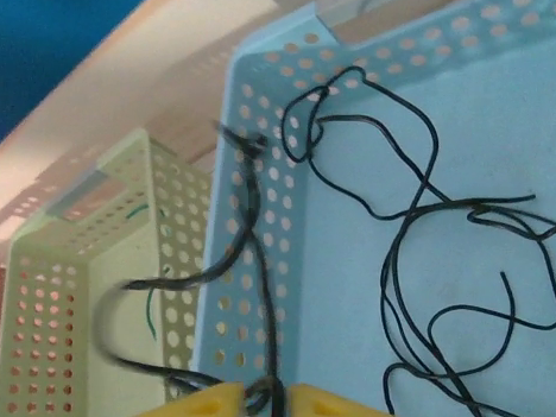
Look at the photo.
1. left/right distance from the fingertips to the blue basket at (240,203)
Left: 1.5 centimeters
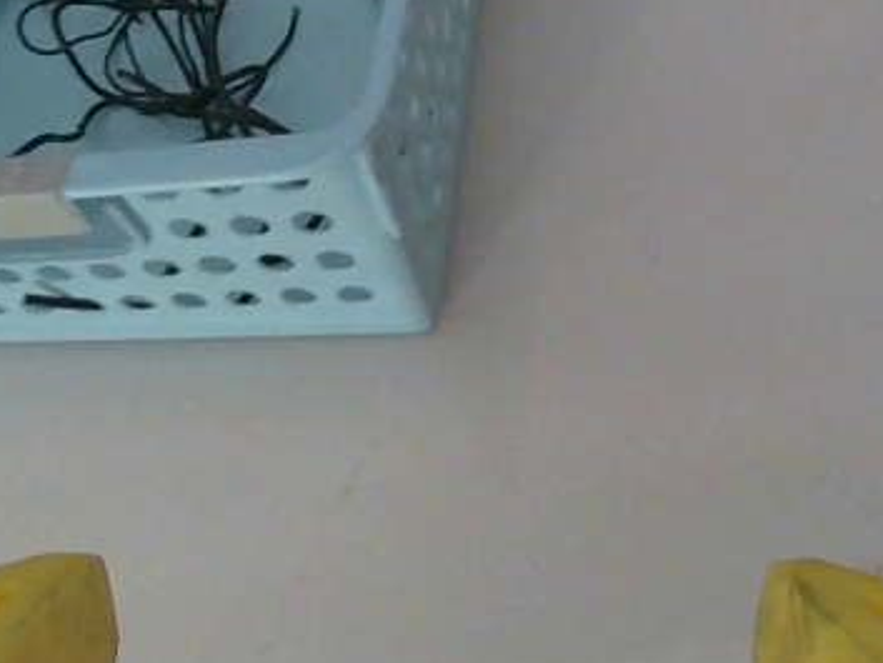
2. left/right distance from the fingertips to the blue basket at (128,293)
Left: 7.5 centimeters
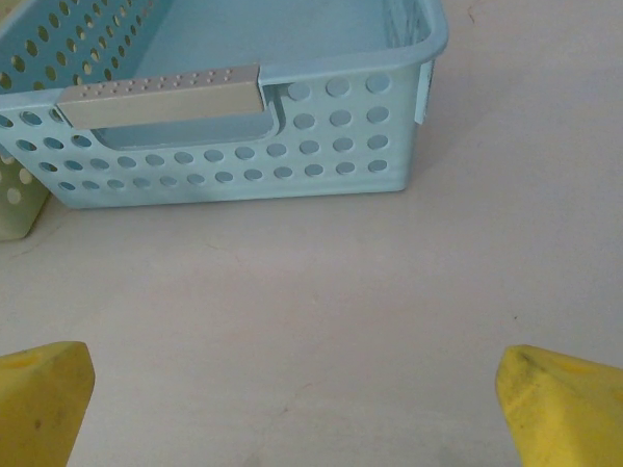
3. left/right distance from the fingertips to the blue basket at (354,146)
Right: 2.5 centimeters
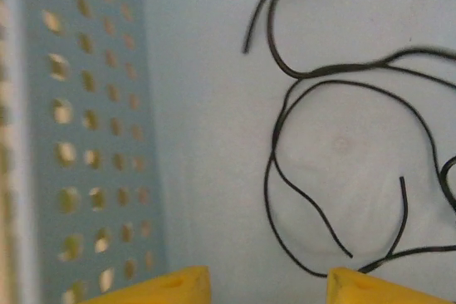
4. left/right distance from the fingertips to the blue basket at (91,132)
Left: 6.5 centimeters
